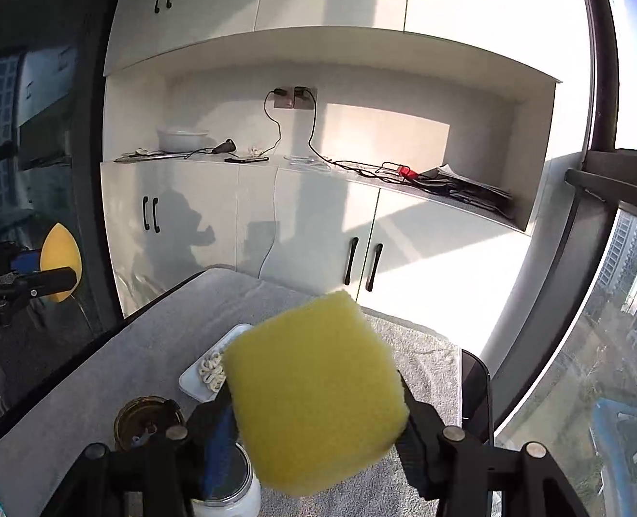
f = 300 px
- Could you tell me how far apart the surface at (165, 441) and the surface at (554, 227) really are (centimeters)?
- 76.3 centimetres
- depth check: the surface at (109, 173) vs the surface at (189, 109), which is farther
- the surface at (189, 109)
- Is the surface at (191, 116) or is the surface at (165, 441) the farther one from the camera?
- the surface at (191, 116)
- Farther one, the surface at (356, 490) or the surface at (554, 227)?
- the surface at (554, 227)
- Camera-to-surface at (366, 426) range (centimeters)?
- 7.4 centimetres
- From the surface at (366, 426), how far is the surface at (356, 490) (centimeters)?
- 33.9 centimetres
